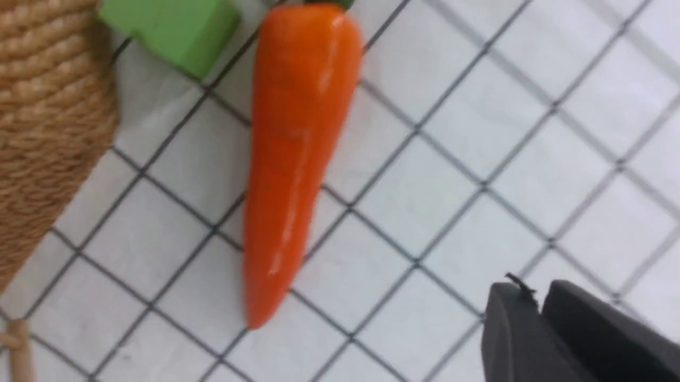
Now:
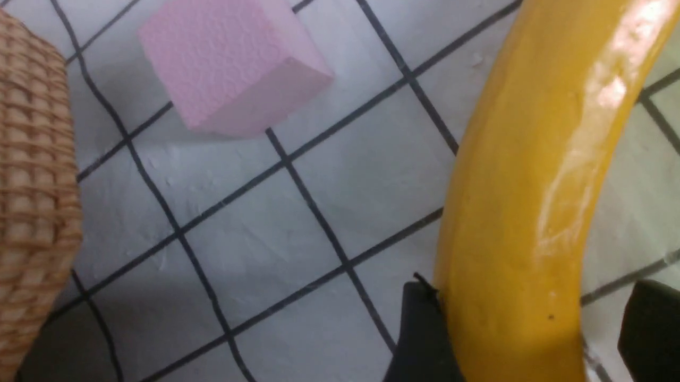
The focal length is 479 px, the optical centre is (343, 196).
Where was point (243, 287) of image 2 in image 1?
out of view
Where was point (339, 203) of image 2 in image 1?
out of view
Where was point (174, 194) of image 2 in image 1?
out of view
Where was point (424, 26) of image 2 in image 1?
out of view
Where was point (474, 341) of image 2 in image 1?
out of view
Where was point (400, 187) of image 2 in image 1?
out of view
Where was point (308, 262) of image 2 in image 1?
out of view
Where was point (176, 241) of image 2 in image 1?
out of view
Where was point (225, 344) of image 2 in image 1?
out of view
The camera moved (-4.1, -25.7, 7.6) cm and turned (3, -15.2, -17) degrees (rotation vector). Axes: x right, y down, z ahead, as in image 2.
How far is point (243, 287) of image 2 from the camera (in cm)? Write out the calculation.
In image 1: out of view, so can't triangulate
Depth: about 18.0 cm
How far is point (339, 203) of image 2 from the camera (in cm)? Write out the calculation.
In image 1: out of view, so can't triangulate
Depth: about 17.0 cm
